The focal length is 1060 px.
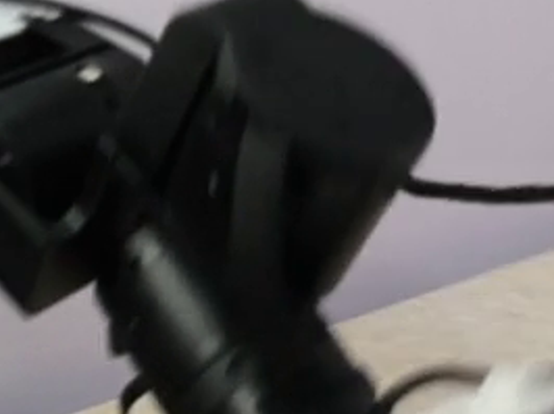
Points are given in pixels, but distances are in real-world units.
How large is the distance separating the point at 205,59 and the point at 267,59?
0.055 ft

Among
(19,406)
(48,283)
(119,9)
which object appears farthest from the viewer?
(19,406)

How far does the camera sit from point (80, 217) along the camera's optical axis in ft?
1.012

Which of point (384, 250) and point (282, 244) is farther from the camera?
point (384, 250)

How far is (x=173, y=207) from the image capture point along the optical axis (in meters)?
0.291

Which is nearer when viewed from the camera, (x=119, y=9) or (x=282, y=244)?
(x=282, y=244)

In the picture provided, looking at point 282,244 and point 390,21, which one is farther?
point 390,21

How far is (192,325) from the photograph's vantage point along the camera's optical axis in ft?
0.970

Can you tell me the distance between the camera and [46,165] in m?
0.310

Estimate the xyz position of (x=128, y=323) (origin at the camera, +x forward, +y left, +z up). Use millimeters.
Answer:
(310, 44, -34)

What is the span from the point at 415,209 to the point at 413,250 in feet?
0.128

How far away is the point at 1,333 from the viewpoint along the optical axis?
887 millimetres

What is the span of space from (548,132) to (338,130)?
76.7 cm

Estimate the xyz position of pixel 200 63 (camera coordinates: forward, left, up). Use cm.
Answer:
(26.9, 1.9, 3.6)

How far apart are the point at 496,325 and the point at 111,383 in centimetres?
34.1

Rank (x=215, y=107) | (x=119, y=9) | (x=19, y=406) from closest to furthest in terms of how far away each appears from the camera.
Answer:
(x=215, y=107), (x=119, y=9), (x=19, y=406)

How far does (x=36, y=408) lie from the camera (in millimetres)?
910

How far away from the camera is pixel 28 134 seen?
1.015 ft

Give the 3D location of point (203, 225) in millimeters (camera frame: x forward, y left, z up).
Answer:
(284, 20, -5)

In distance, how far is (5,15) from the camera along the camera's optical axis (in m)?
0.360

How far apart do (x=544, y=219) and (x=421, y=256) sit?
131mm

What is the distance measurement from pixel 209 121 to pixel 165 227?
0.043 metres

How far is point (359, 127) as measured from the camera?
10.11 inches
